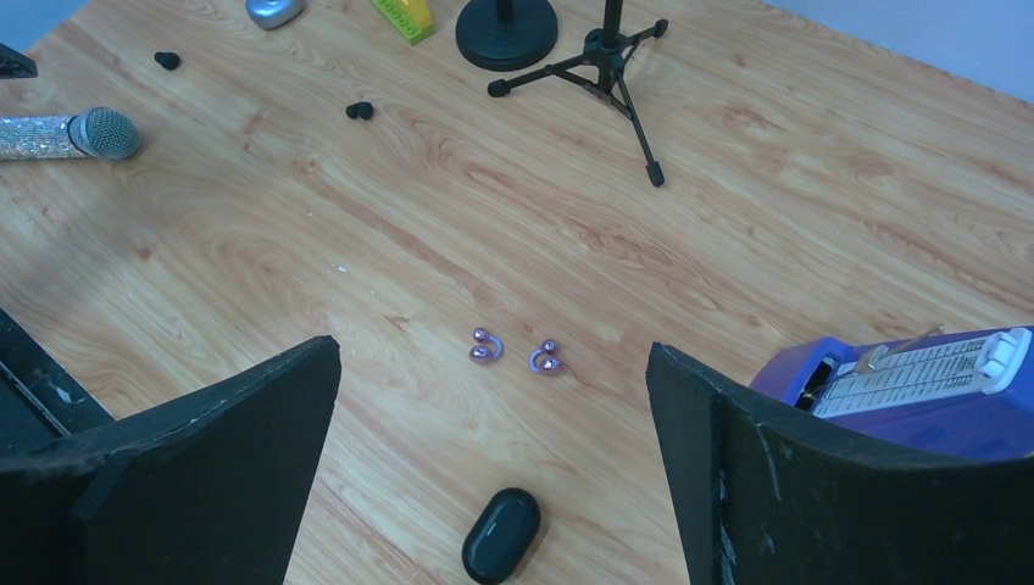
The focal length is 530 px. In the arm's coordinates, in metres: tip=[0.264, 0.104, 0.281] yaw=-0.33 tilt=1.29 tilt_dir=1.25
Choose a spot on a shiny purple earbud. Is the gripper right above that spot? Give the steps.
Shiny purple earbud: at (483, 354)
Spot straight below the gripper: (526, 457)
Error right in the image ~ -0.032 m
Error up in the image ~ 0.079 m
Image right, in the arm's axes = (cos(yaw), sin(yaw)) = (cos(-0.33), sin(-0.33)) = (0.946, -0.324)
Image up, in the arm's axes = (-sin(yaw), cos(yaw)) = (0.324, 0.946)
Move = error right * image right + error up * image up = -0.032 * (0.946, -0.324) + 0.079 * (0.324, 0.946) = (-0.005, 0.085) m
New position = tip + move = (0.264, 0.104) + (-0.005, 0.085) = (0.259, 0.189) m
Length of the move = sqrt((-0.005)**2 + 0.085**2) = 0.085 m
Lined up (within 0.02 m)? 0.085 >= 0.02, so no
